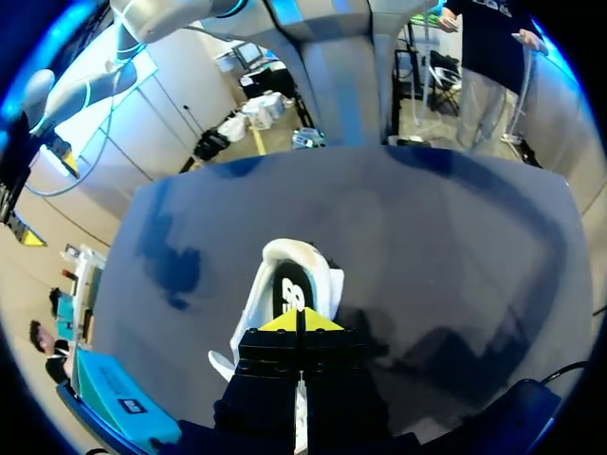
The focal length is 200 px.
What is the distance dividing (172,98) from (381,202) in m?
2.45

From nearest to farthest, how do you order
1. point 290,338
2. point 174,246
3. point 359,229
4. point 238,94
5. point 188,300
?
1. point 290,338
2. point 359,229
3. point 188,300
4. point 174,246
5. point 238,94

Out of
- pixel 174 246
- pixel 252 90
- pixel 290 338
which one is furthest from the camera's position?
pixel 252 90

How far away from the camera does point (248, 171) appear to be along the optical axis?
44.6 cm

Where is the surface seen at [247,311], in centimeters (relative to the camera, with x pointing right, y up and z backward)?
(-6.0, -8.7, -20.3)

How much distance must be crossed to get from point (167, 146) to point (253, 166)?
2.00 meters

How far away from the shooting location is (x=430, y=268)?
0.24 m

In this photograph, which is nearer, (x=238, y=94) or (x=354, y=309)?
(x=354, y=309)

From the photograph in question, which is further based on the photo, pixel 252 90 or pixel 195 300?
pixel 252 90

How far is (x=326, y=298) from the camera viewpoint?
188 millimetres

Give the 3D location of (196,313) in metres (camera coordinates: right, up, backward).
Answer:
(-0.192, -0.148, -0.310)

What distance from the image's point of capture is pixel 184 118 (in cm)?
175.9

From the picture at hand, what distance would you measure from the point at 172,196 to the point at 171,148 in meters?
1.82

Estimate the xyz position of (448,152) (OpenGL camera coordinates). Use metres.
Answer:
(0.312, 0.171, -0.319)

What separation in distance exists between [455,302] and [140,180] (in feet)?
7.70

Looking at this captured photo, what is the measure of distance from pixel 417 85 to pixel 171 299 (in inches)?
108.20

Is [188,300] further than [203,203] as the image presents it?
No

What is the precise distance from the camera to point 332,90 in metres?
0.52

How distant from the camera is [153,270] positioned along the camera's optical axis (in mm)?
397

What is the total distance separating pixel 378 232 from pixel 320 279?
0.485 feet

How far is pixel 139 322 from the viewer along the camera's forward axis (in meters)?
0.34

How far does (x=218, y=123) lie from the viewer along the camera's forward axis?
7.320 ft

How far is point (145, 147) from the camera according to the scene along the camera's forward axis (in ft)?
4.75
